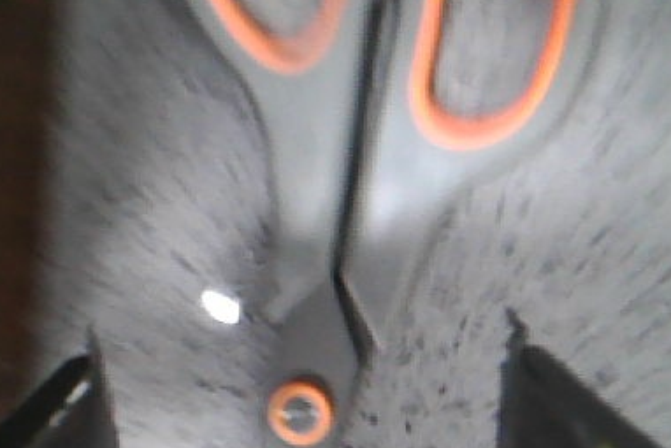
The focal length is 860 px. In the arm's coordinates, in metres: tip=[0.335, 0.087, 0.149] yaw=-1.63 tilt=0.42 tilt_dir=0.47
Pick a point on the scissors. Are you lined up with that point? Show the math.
Scissors: at (322, 216)
Spot straight below the gripper: (355, 355)
Gap right in the picture ≈ -0.005 m
Gap up in the picture ≈ 0.026 m
Picture right, in the arm's axes = (cos(yaw), sin(yaw)) = (cos(-1.63), sin(-1.63)) = (-0.059, -0.998)
Picture up, in the arm's axes = (-sin(yaw), cos(yaw)) = (0.998, -0.059)
Move = gap right * picture right + gap up * picture up = -0.005 * (-0.059, -0.998) + 0.026 * (0.998, -0.059) = (0.026, 0.003) m
Target = tip + move = (0.335, 0.087) + (0.026, 0.003) = (0.361, 0.090) m
Length of the move = sqrt(0.026^2 + 0.003^2) = 0.026 m
Lined up (within 0.02 m)? 0.026 >= 0.02, so no
